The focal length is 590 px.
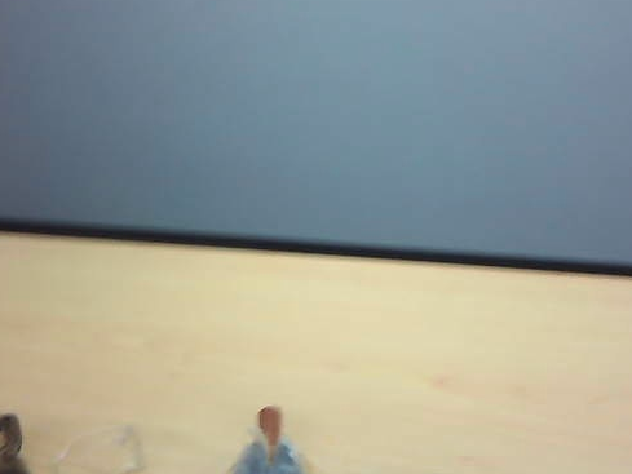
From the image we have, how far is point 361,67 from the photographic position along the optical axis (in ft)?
3.67

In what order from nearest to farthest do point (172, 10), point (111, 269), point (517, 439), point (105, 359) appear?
point (517, 439) → point (105, 359) → point (111, 269) → point (172, 10)

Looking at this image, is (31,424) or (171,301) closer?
(31,424)

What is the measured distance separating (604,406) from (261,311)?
347mm

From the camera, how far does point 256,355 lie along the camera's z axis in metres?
0.59

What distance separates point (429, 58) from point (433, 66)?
1.7cm

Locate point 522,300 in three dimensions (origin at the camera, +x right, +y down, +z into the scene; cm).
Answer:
(21.8, 6.7, 61.9)

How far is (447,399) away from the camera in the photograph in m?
0.51

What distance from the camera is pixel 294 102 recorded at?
1203mm

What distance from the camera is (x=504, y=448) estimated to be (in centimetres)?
46.3

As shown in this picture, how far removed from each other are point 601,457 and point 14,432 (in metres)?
0.45

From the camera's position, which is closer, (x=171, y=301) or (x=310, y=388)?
(x=310, y=388)

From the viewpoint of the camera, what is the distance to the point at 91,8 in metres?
1.20

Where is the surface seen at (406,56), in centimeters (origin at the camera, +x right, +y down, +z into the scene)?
(16.8, -33.6, 108.2)

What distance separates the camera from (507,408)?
49.6cm

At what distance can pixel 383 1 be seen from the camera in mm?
1032

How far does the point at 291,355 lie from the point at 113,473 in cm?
18.7

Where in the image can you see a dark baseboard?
(358,252)
